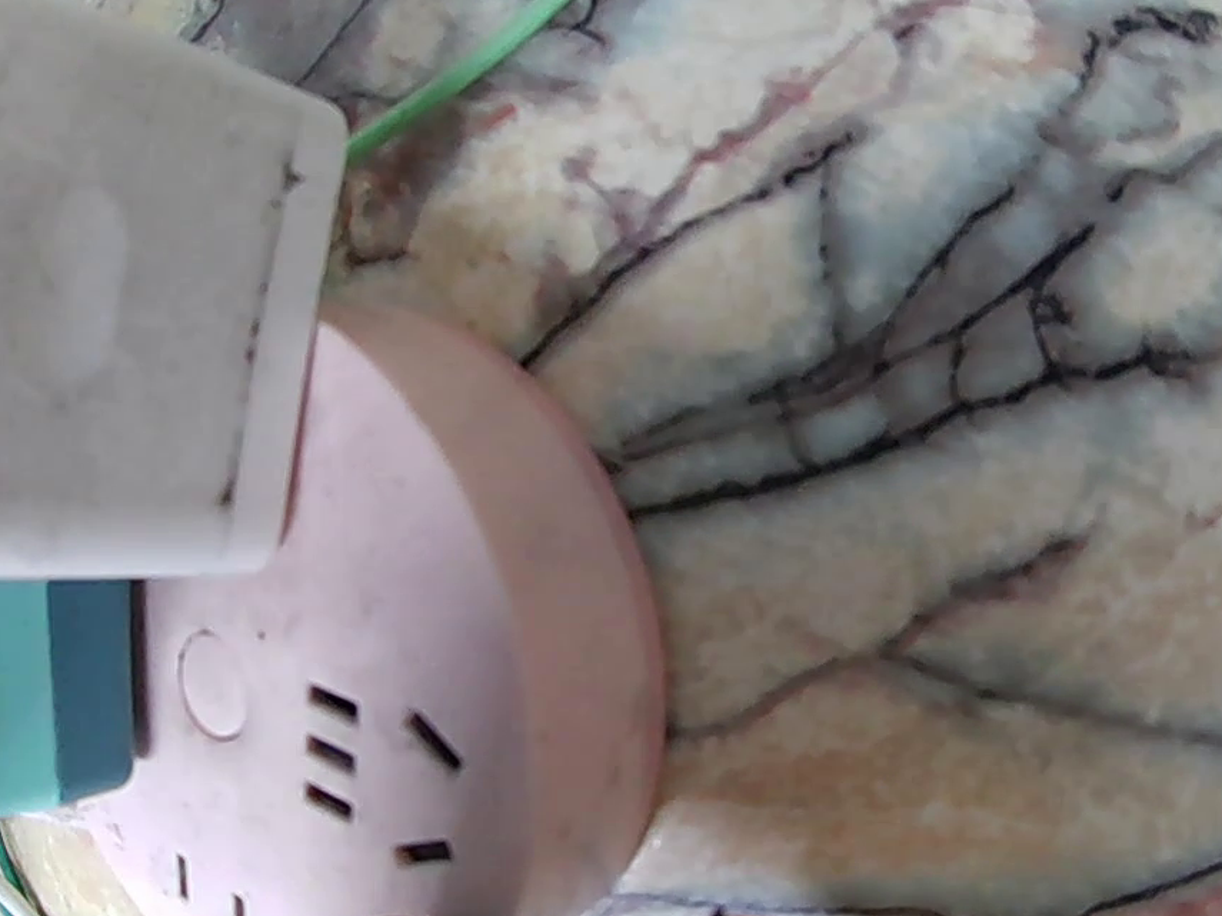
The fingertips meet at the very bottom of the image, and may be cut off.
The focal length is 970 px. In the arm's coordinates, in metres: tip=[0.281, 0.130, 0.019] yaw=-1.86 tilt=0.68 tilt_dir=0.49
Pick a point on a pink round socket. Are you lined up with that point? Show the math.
Pink round socket: pixel (415, 718)
Spot straight below the gripper: (687, 814)
Error right in the picture ≈ -0.019 m
Error up in the picture ≈ 0.017 m
Picture right, in the arm's axes = (cos(yaw), sin(yaw)) = (cos(-1.86), sin(-1.86)) = (-0.285, -0.958)
Picture up, in the arm's axes = (-sin(yaw), cos(yaw)) = (0.958, -0.285)
Move = error right · picture right + error up · picture up = -0.019 · (-0.285, -0.958) + 0.017 · (0.958, -0.285) = (0.022, 0.013) m
New position = tip + move = (0.281, 0.130) + (0.022, 0.013) = (0.303, 0.143) m
Distance to move = √(0.022² + 0.013²) = 0.026 m
Lined up (within 0.02 m)? 0.026 ≥ 0.02, so no
